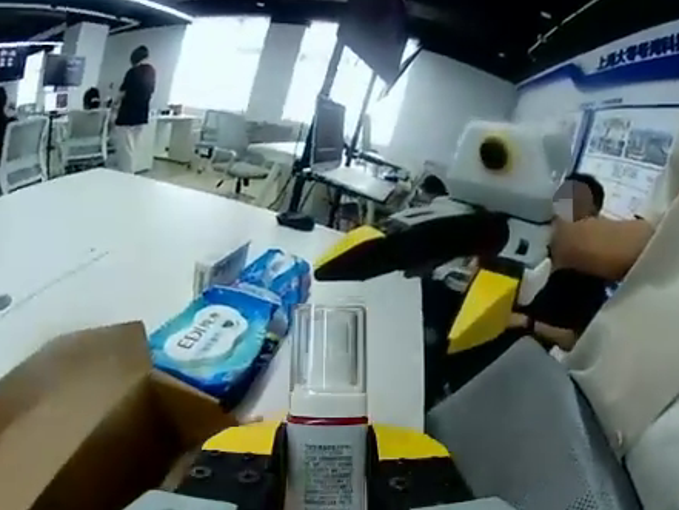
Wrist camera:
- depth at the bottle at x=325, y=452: 0.09 metres.
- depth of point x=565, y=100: 2.14 metres.
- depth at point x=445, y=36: 3.19 metres.
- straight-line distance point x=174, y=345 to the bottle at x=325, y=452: 0.26 metres.
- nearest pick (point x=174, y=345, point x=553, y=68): Point x=174, y=345.
